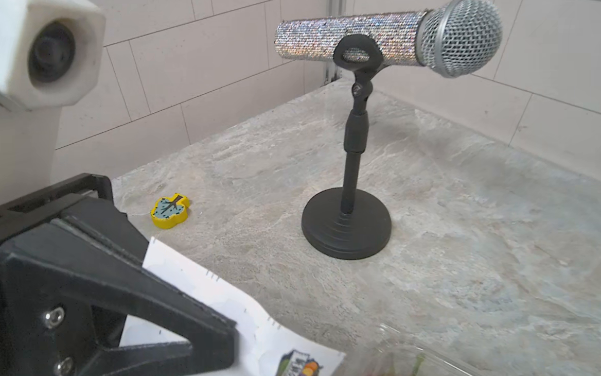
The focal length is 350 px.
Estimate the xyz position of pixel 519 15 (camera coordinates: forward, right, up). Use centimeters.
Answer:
(53.7, 30.5, 22.7)

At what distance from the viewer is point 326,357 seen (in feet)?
0.366

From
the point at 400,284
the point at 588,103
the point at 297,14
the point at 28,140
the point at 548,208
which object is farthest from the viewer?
the point at 297,14

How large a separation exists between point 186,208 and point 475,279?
14.47 inches

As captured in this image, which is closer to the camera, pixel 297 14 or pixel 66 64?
pixel 66 64

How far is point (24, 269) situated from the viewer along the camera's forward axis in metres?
0.098

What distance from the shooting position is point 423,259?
426 millimetres

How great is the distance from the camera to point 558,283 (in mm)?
403

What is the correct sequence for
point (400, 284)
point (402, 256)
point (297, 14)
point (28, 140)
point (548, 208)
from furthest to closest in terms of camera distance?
point (297, 14)
point (548, 208)
point (402, 256)
point (400, 284)
point (28, 140)

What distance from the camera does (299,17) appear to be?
724 millimetres

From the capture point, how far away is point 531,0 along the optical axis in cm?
52.2

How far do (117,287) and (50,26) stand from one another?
0.241ft

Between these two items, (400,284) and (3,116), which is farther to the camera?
(400,284)

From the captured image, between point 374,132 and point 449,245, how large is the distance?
24.9 centimetres

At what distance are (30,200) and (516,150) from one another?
632 millimetres

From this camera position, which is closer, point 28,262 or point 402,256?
point 28,262

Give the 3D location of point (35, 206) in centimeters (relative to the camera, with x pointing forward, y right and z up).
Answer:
(12.7, -10.6, -0.7)

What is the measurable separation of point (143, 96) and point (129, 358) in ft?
1.813

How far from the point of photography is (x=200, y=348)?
4.43 inches

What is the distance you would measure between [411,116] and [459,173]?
162 millimetres

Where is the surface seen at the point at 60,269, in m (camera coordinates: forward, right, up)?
(0.100, -0.076, -0.024)

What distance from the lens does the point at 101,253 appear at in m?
0.111

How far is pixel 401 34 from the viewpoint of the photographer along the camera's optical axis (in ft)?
0.938
